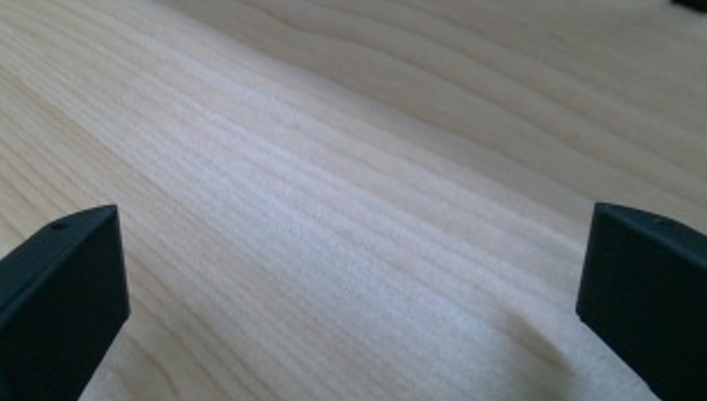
Which is closer: the spot at pixel column 599, row 300, the spot at pixel column 519, row 141?
the spot at pixel column 599, row 300
Please compare the spot at pixel column 263, row 183 and the spot at pixel column 521, row 376 and say which is nearer to the camera.
the spot at pixel column 521, row 376
I'd like the distance from the camera to the spot at pixel column 404, row 123.
20.0cm
Find the distance between the spot at pixel column 162, row 132 and the camera.
18.5cm
What depth does the camera see the spot at pixel column 137, row 150 at?
17.9cm
